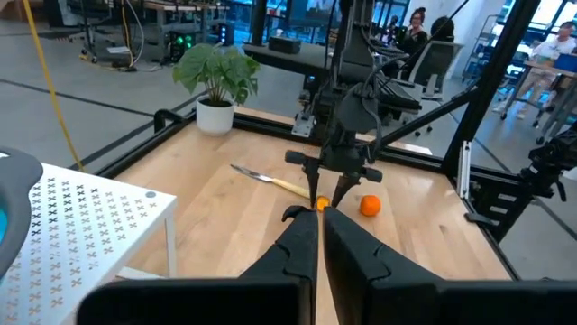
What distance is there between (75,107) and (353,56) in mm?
3169

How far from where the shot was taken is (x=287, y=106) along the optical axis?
11.377ft

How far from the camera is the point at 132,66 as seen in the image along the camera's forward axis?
168.12 inches

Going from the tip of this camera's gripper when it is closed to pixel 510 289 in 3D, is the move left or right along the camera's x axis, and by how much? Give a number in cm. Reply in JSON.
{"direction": "right", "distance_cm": 1.7}

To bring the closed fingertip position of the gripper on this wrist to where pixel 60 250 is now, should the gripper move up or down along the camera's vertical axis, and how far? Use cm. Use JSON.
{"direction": "down", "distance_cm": 4.8}

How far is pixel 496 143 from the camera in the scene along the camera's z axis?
3525 mm

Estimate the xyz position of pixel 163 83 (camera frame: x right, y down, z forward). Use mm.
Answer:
(-1681, -1081, 3839)

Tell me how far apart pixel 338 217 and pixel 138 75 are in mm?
4567

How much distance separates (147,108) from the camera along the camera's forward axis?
3047 millimetres

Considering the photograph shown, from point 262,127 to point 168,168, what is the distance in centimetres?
30.8

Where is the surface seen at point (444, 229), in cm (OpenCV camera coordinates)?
(30.6, 12.8, 57.5)

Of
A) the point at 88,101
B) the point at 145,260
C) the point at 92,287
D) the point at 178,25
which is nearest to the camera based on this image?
the point at 92,287

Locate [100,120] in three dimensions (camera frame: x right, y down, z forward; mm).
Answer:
(-1739, -409, 2645)

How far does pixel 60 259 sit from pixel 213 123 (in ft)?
1.798

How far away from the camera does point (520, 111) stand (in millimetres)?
4368

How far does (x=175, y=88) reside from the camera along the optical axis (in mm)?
3747

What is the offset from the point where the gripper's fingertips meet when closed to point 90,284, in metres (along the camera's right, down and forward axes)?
(-0.153, 0.066, 0.096)

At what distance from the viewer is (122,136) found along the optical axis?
2.444 metres

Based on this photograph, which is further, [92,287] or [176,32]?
[176,32]

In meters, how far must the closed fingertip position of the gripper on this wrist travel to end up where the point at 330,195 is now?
0.512

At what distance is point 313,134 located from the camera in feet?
2.723

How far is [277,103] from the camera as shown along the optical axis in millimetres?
3506

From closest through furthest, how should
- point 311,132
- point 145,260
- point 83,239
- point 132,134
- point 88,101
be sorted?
point 83,239, point 145,260, point 311,132, point 132,134, point 88,101

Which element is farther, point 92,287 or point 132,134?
point 132,134

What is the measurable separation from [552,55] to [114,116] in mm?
5336

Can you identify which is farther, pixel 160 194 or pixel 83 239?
pixel 160 194

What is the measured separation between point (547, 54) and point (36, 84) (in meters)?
6.257
